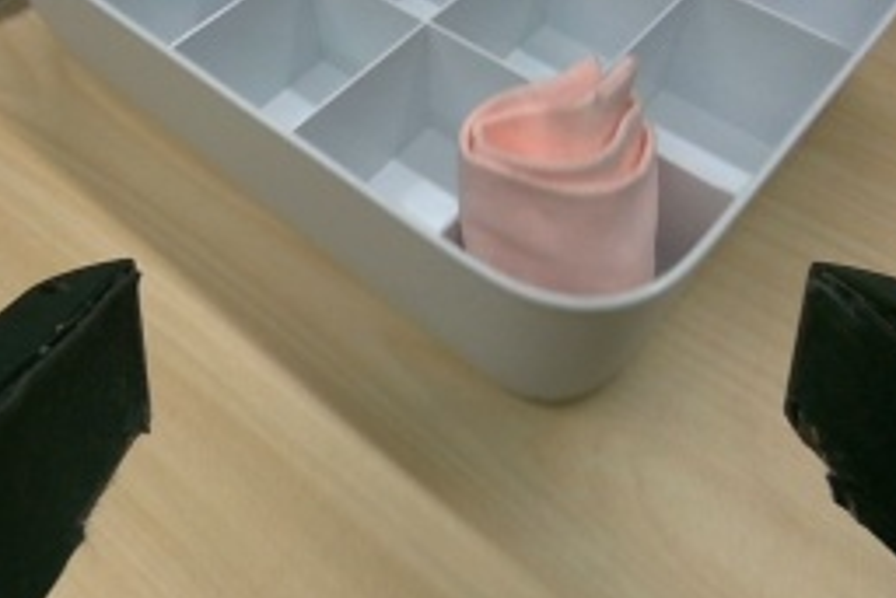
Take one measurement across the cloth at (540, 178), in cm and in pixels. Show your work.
Real span ≈ 5.2 cm
Edge pixels: (460, 178), (656, 178)
Span in pixels = 656 - 460 = 196 px
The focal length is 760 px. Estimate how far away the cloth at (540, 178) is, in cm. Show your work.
Distance = focal length * real span / span in pixels = 760 * 5.2 / 196 = 20.2 cm
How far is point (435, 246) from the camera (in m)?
0.190
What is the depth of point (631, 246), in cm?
20.7
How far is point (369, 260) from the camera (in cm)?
24.1
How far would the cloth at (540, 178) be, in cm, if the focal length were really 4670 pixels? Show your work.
Distance = focal length * real span / span in pixels = 4670 * 5.2 / 196 = 123.9 cm
